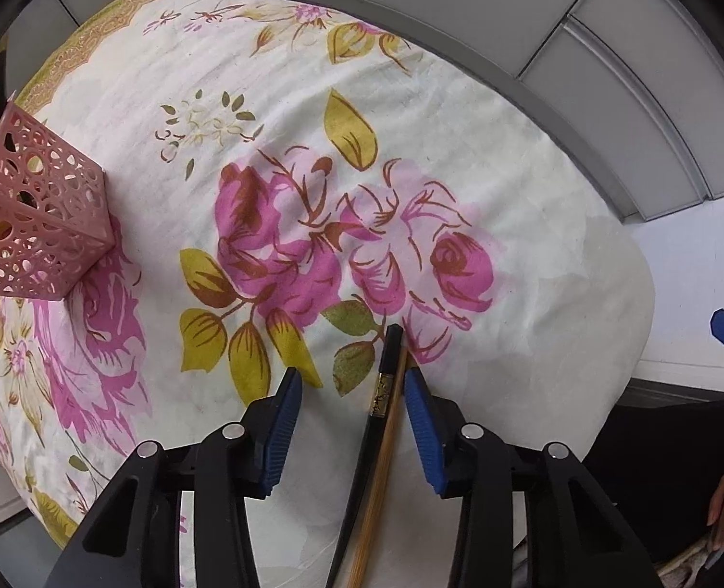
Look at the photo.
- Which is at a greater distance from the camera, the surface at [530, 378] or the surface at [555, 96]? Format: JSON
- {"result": "surface at [555, 96]"}
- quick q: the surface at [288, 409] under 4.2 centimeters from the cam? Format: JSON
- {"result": false}
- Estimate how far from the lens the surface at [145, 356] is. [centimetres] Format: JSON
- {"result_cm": 12.1}
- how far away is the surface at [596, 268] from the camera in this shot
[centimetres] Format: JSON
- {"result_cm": 13.8}
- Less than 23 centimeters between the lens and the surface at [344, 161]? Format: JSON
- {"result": true}
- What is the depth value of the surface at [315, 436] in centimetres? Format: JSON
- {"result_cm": 12.4}
